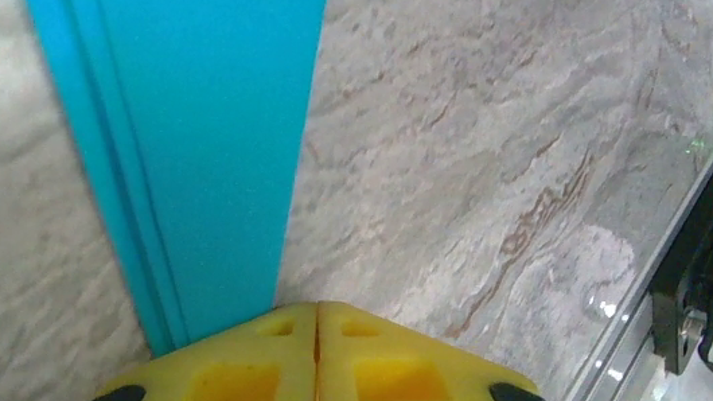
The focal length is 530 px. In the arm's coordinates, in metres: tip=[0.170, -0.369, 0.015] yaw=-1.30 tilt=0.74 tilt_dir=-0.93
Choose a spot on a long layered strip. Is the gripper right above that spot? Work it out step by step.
Long layered strip: at (207, 53)
Spot straight below the gripper: (305, 326)
Gap right in the picture ≈ -0.017 m
Gap up in the picture ≈ 0.049 m
Picture right, in the arm's axes = (cos(yaw), sin(yaw)) = (cos(-1.30), sin(-1.30)) = (0.267, -0.964)
Picture up, in the arm's axes = (-sin(yaw), cos(yaw)) = (0.964, 0.267)
Move = gap right * picture right + gap up * picture up = -0.017 * (0.267, -0.964) + 0.049 * (0.964, 0.267) = (0.043, 0.029) m
New position = tip + move = (0.170, -0.369) + (0.043, 0.029) = (0.213, -0.340) m
Length of the move = sqrt(0.043^2 + 0.029^2) = 0.052 m
Lined up (within 0.02 m)? 0.052 >= 0.02, so no
